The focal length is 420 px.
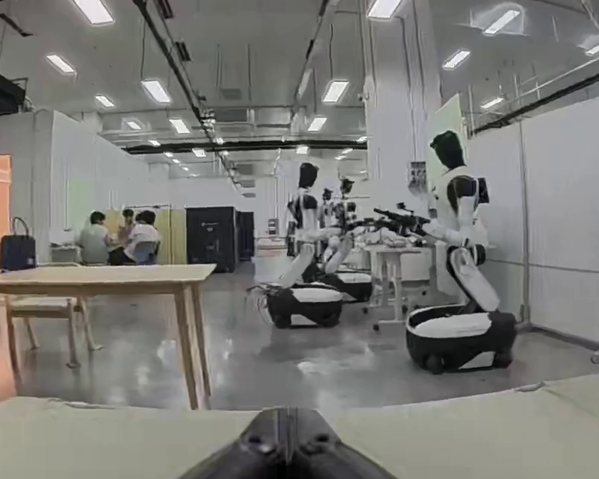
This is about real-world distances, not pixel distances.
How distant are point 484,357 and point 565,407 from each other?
1.607 metres

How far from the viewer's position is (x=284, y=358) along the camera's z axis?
3033 mm

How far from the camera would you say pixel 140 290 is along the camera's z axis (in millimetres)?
1746

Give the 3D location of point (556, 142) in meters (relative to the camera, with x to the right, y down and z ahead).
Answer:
(1.975, -0.735, 2.831)

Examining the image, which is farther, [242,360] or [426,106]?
[426,106]

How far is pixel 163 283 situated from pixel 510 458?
146.3cm

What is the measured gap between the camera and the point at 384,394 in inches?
88.69

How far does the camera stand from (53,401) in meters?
1.054

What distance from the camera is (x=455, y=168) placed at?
2621 millimetres

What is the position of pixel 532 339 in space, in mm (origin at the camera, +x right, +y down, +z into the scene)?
(1822, 791, 2949)

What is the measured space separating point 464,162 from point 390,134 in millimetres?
3462

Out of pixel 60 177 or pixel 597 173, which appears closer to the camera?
pixel 597 173

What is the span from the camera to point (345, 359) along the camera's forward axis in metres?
2.938

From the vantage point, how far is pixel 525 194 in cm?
322.1

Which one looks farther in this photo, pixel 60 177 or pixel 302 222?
pixel 60 177

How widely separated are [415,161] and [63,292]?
5.179m

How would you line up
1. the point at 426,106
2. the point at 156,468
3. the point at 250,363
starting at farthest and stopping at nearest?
the point at 426,106, the point at 250,363, the point at 156,468

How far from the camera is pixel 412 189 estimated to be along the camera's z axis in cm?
582.0

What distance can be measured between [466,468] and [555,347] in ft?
8.282

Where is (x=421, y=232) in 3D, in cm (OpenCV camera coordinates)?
(71.9, -4.0, 243.3)

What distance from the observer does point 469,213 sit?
2.444 metres

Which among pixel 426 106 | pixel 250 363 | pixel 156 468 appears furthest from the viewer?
pixel 426 106

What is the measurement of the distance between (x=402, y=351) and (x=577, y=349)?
1315 mm
